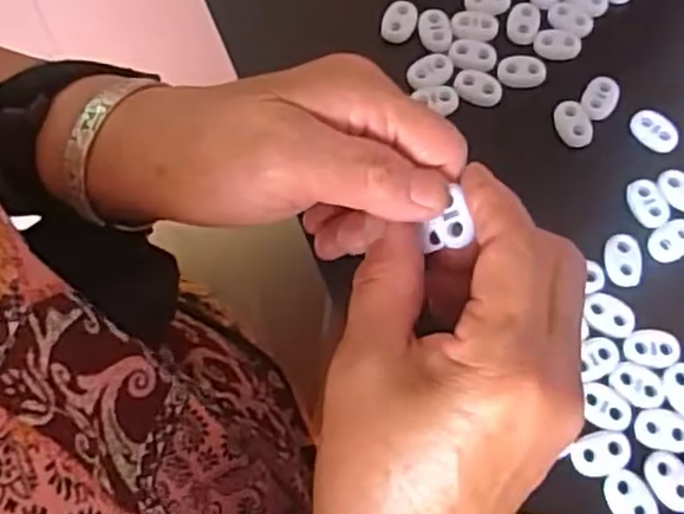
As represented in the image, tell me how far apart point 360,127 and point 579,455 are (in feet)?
0.493

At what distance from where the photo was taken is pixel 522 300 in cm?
20.7

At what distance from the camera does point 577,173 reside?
0.320m

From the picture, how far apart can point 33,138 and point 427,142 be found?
0.131 metres

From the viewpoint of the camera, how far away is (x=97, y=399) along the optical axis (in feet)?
0.826

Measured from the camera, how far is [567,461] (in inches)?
10.93

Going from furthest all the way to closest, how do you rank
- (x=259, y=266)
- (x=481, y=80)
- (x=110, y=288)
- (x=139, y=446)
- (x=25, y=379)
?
(x=259, y=266) > (x=481, y=80) > (x=110, y=288) > (x=139, y=446) > (x=25, y=379)

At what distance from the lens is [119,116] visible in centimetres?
25.7

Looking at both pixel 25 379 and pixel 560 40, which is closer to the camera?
pixel 25 379

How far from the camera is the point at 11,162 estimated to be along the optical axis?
26.4 cm

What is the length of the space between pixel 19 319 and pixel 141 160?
0.058m

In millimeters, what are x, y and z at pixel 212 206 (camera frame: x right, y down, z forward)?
(-39, -16, 236)

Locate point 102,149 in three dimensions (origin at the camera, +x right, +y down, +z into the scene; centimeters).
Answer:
(-7.7, -3.6, 25.5)

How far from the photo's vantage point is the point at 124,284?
0.297 metres

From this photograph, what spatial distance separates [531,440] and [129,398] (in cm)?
13.8

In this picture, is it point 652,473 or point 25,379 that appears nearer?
point 25,379

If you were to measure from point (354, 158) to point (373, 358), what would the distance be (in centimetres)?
6.1

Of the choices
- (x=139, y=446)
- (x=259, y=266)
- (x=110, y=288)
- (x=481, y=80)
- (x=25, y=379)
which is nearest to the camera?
(x=25, y=379)

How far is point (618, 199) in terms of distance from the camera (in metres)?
0.312

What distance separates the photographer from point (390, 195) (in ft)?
0.774

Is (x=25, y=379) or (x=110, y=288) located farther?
(x=110, y=288)

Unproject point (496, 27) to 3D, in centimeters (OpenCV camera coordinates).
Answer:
(7.5, -11.1, 34.7)

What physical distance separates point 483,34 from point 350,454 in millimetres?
216
